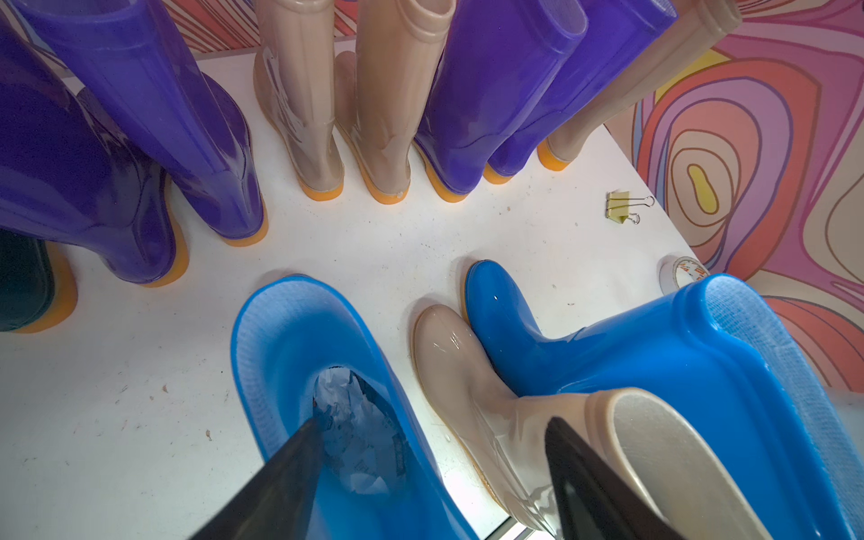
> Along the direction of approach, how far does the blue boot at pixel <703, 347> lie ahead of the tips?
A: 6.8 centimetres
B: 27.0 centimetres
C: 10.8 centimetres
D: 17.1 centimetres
A
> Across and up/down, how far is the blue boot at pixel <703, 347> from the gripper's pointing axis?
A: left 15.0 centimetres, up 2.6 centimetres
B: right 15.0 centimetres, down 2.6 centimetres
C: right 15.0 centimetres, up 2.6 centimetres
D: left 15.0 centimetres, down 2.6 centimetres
B
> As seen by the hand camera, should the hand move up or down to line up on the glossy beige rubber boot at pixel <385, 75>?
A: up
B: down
A
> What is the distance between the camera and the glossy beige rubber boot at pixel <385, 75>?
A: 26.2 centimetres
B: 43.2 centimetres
A
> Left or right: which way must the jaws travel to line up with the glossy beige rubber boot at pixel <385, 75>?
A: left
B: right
A
